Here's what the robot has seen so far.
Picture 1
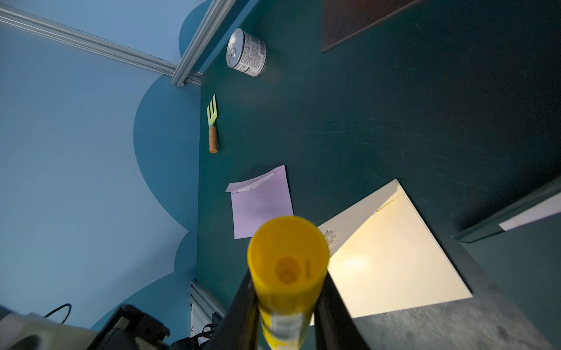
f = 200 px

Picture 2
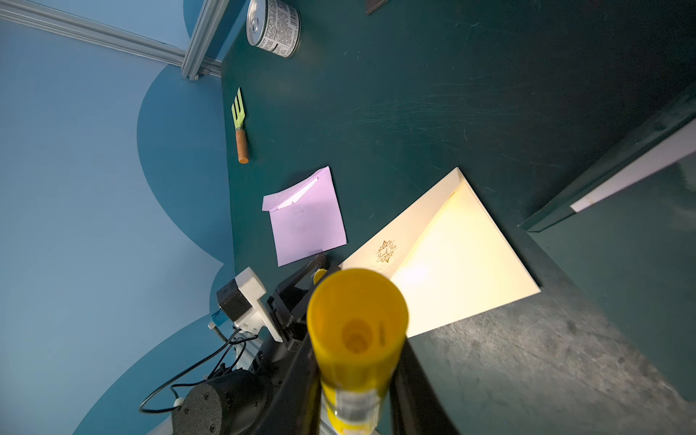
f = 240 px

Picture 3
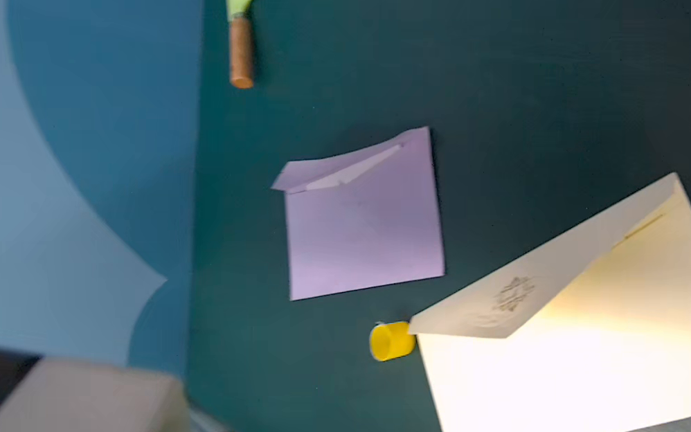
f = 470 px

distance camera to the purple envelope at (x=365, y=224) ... 17 inches
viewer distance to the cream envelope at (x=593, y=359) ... 10 inches
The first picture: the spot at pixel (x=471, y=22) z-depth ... 7 inches
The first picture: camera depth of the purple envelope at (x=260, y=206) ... 16 inches
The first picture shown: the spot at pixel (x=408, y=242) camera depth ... 8 inches
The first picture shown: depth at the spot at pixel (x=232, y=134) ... 21 inches
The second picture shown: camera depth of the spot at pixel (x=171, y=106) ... 25 inches
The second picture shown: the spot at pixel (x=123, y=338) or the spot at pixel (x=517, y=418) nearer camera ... The spot at pixel (x=517, y=418)
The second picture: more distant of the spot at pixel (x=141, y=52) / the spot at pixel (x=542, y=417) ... The spot at pixel (x=141, y=52)
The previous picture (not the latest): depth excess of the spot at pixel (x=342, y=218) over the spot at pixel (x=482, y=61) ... 5 inches
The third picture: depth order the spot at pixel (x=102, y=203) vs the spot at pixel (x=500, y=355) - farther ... The spot at pixel (x=102, y=203)
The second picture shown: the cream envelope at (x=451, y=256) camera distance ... 9 inches
